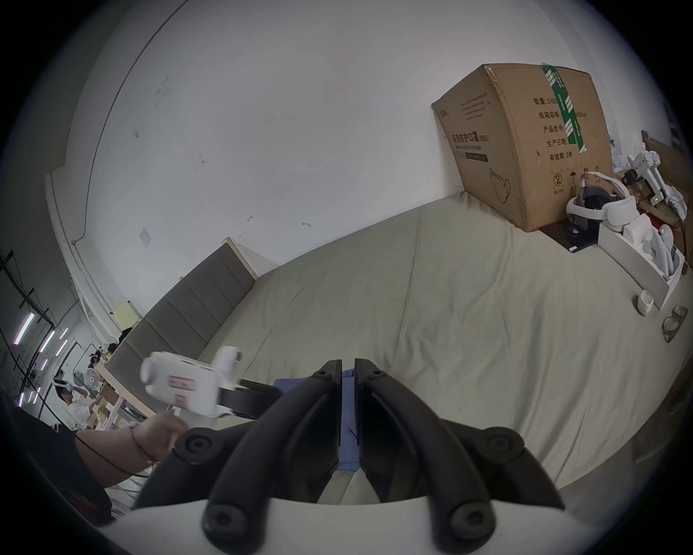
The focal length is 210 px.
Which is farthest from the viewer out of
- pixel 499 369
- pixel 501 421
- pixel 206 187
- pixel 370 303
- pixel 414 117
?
pixel 206 187

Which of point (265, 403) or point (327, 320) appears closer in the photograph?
point (265, 403)

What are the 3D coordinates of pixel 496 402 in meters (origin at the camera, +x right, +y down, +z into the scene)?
(0.225, 0.188, 0.216)

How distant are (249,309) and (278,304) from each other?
25.5 cm

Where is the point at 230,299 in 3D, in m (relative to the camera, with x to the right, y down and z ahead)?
(-0.742, 0.138, 1.175)

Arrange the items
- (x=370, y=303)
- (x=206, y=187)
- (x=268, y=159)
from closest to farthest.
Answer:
(x=370, y=303), (x=268, y=159), (x=206, y=187)

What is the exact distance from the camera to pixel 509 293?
34.9 cm

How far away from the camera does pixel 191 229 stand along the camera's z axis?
4.384 ft

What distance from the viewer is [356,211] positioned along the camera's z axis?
1125 mm

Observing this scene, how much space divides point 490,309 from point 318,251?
990 mm

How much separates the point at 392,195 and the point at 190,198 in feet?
4.767

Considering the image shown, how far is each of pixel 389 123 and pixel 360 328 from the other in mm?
978

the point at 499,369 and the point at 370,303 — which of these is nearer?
the point at 499,369

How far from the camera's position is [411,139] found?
85.9cm

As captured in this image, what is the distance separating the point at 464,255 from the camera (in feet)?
1.725

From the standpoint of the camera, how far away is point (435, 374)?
0.314 m

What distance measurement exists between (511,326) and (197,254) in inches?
79.01

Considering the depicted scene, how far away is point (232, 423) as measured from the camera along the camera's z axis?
1.353 ft

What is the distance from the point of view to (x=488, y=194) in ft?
2.141

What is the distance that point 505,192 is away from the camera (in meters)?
0.513

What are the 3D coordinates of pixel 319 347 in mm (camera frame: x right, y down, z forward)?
(-70, 182, 512)

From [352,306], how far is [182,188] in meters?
1.588
